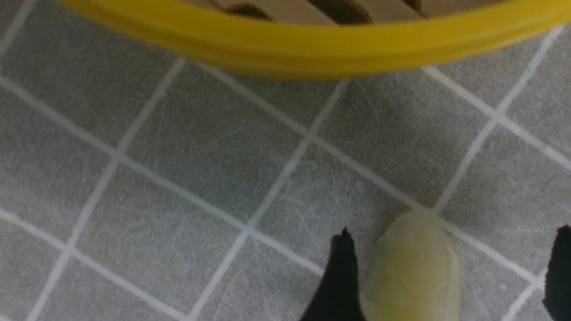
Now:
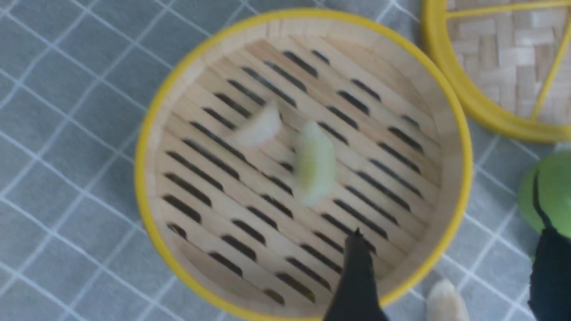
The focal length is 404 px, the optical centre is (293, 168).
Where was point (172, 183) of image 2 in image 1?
out of view
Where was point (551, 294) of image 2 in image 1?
on the gripper
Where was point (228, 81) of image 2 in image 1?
out of view
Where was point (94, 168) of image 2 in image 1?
out of view
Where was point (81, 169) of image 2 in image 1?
out of view
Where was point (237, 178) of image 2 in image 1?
out of view
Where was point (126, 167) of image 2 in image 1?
out of view
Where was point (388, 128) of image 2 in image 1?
out of view
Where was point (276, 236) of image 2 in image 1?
out of view
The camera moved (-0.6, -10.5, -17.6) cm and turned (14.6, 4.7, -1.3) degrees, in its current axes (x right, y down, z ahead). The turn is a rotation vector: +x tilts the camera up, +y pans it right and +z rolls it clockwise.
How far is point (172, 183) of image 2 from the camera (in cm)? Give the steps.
Same point in image 1: out of view, so can't triangulate
Estimated depth ≈ 28.2 cm
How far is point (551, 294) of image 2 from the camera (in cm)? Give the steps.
Same point in image 1: it moves with the camera, so can't triangulate
Estimated depth ≈ 10.0 cm
